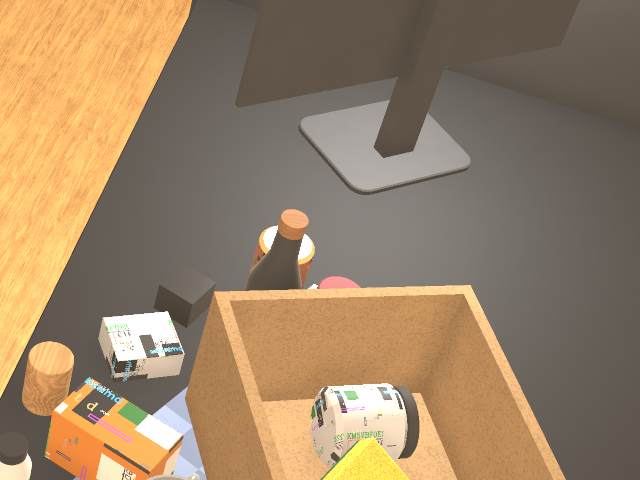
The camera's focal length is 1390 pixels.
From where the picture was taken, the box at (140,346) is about 1.55 meters away.
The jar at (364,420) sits 1.48 meters from the camera.
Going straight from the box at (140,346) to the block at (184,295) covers 0.10 meters.
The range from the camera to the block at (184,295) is 1.62 meters.
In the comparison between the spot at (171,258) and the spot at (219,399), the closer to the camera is the spot at (219,399).
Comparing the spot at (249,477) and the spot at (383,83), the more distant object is the spot at (383,83).
